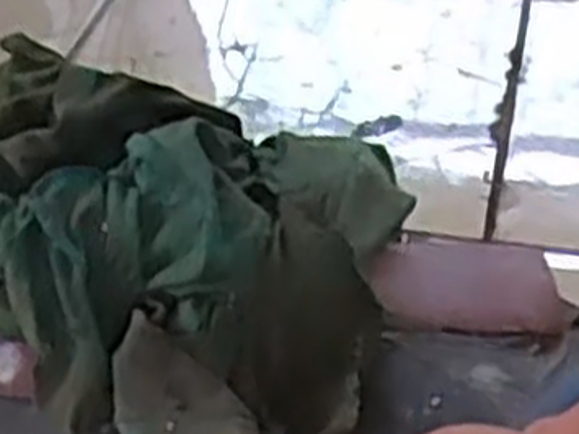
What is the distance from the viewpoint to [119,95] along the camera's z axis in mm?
564

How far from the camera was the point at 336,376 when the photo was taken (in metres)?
0.517

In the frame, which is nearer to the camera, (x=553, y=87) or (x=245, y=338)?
(x=245, y=338)

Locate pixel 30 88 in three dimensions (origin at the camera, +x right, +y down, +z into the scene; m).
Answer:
(-0.126, -0.062, 0.596)

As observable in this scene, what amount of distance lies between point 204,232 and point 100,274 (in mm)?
48

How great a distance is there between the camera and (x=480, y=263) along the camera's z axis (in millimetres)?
576

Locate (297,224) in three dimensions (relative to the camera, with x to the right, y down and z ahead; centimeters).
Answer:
(0.4, 0.3, 53.9)

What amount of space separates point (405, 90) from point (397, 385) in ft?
1.874

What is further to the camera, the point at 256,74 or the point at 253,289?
the point at 256,74

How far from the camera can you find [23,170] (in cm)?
57.3

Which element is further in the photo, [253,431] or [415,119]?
[415,119]

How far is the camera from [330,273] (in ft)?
1.753

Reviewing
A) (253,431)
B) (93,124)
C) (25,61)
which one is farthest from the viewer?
(25,61)

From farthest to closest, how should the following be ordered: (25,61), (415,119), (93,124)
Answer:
(415,119), (25,61), (93,124)

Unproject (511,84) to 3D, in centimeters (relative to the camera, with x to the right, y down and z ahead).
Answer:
(19.4, -11.6, 107.0)

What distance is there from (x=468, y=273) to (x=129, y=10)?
2.114 ft

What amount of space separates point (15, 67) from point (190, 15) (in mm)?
537

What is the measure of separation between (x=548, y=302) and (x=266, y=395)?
0.149 metres

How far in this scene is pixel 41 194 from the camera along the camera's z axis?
53.2cm

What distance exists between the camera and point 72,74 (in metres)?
0.569

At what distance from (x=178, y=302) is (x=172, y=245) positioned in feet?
0.082

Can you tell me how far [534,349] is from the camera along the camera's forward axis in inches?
21.61

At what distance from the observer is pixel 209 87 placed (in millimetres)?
1126
